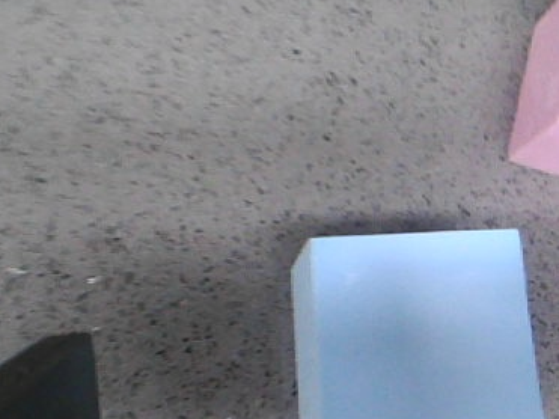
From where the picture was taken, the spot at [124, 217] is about 26.1 centimetres away.
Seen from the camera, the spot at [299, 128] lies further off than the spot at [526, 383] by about 7.6 centimetres.
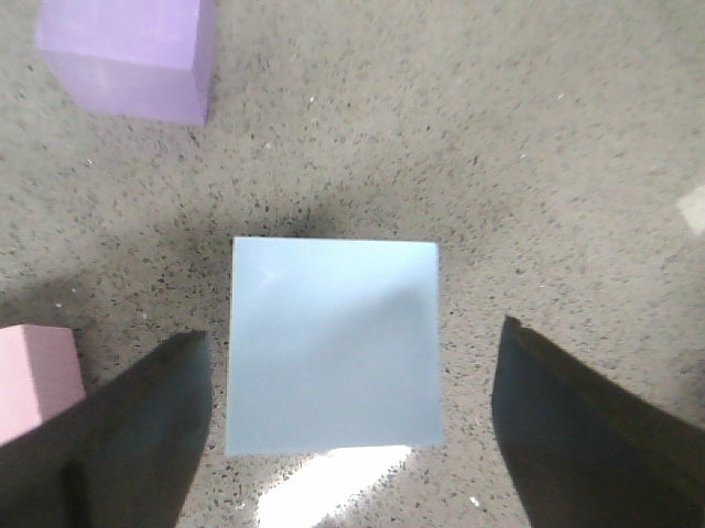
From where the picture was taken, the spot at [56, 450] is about 6.7 centimetres away.
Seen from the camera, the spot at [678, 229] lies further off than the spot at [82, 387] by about 7.7 centimetres.
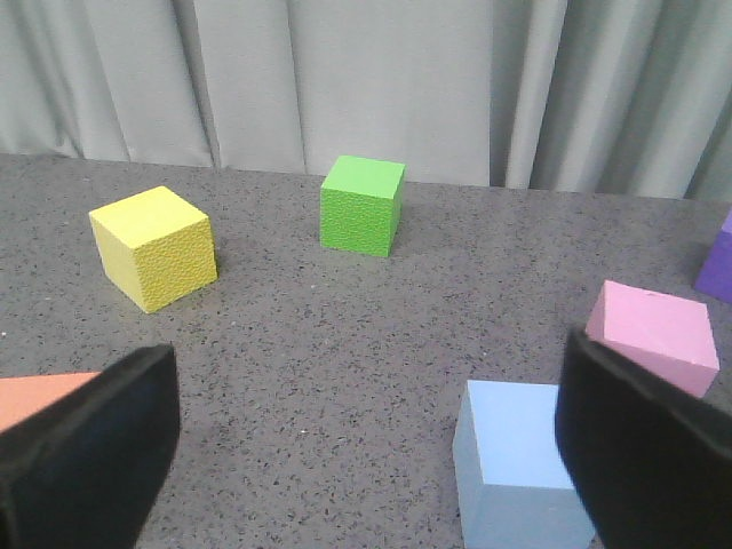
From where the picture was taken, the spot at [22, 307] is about 41.0 centimetres away.
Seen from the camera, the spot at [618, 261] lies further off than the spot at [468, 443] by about 20.4 centimetres.
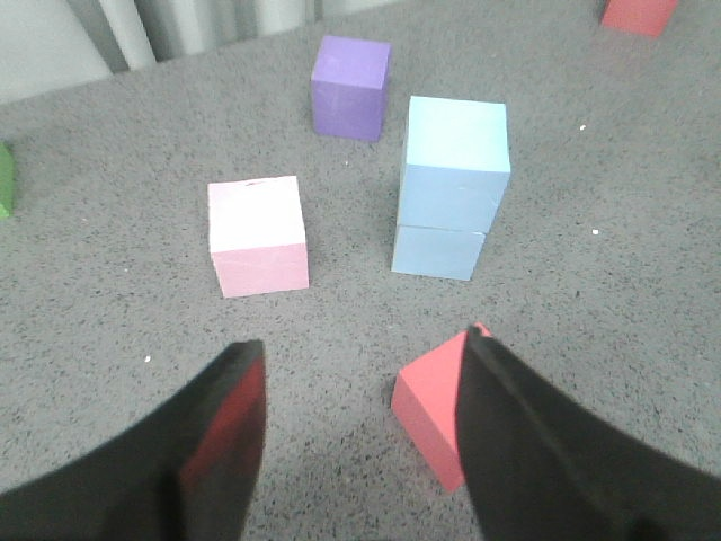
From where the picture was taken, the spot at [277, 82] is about 54.0 centimetres away.
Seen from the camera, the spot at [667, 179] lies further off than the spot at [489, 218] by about 12.9 centimetres.
